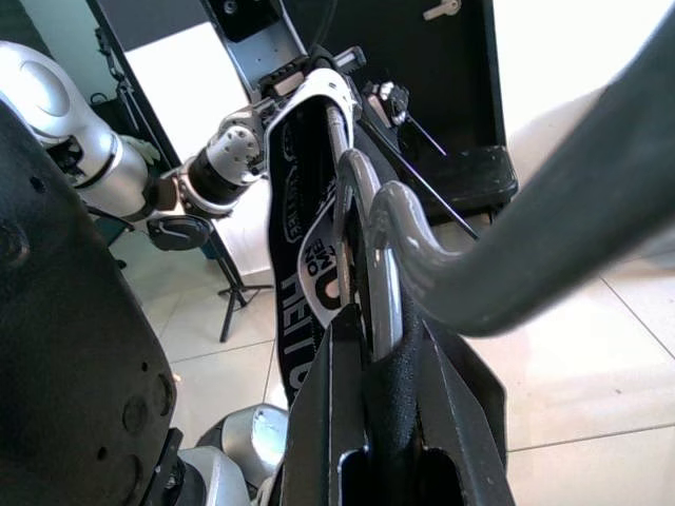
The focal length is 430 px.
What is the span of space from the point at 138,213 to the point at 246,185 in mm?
117

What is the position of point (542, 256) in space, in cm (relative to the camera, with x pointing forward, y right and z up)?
(5.4, 2.7, -0.1)

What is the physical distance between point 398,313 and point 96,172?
14.65 inches

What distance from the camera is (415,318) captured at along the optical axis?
0.251 feet

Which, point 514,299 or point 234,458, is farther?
point 234,458

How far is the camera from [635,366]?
990 mm

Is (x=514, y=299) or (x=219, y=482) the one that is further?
(x=219, y=482)

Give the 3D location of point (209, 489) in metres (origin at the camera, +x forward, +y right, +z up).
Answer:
(0.320, -0.097, -0.184)

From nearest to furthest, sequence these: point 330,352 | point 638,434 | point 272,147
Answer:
1. point 330,352
2. point 272,147
3. point 638,434

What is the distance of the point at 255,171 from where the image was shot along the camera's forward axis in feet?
1.274

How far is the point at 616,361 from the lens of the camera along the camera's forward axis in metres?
1.010

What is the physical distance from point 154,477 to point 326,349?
0.247 m

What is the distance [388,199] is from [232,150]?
32.2cm

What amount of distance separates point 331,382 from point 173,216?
0.394 m

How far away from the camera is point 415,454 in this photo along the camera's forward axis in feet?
0.209

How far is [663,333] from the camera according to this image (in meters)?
1.031

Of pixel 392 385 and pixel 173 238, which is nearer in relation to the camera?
pixel 392 385

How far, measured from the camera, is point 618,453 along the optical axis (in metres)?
0.873

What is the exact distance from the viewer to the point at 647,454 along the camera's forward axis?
862 mm

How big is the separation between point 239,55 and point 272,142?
3.97 inches

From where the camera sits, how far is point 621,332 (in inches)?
41.84

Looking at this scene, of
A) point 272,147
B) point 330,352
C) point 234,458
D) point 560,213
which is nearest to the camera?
point 560,213

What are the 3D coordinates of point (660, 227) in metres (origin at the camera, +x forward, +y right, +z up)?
(0.053, 0.041, 0.003)
